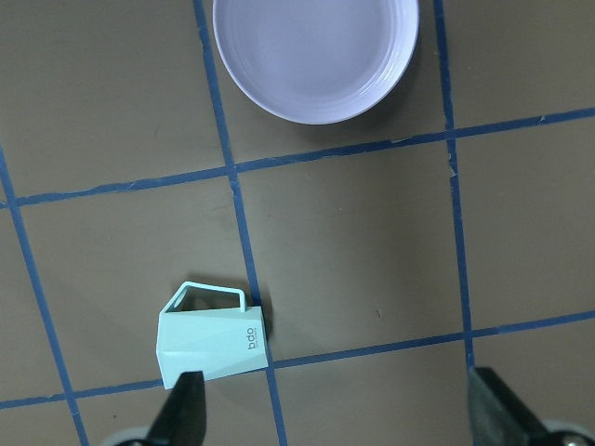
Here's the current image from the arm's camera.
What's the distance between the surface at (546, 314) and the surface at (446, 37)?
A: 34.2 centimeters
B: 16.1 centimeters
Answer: A: 34.2 centimeters
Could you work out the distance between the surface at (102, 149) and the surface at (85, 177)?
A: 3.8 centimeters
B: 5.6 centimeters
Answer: A: 3.8 centimeters
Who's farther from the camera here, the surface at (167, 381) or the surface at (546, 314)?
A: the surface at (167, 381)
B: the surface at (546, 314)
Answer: B: the surface at (546, 314)
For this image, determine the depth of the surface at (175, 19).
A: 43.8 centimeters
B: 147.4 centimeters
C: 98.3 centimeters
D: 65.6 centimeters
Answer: A: 43.8 centimeters
